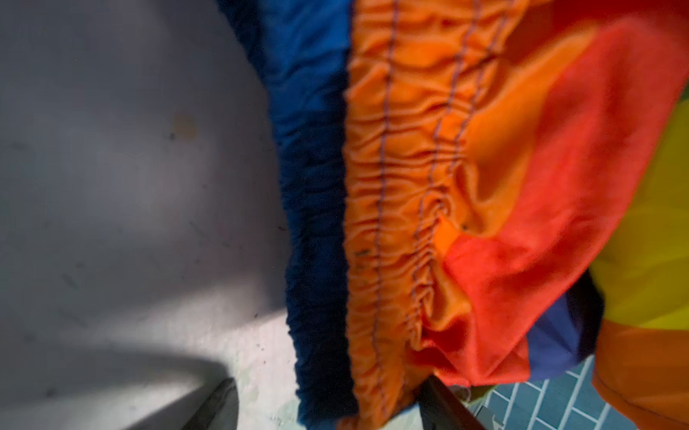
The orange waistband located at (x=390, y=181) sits 6 centimetres from the camera.
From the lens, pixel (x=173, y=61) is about 6 centimetres away.
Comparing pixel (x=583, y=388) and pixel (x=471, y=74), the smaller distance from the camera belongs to pixel (x=471, y=74).
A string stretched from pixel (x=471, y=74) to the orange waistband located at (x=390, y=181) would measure 3 centimetres.
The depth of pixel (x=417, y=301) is 8 centimetres.
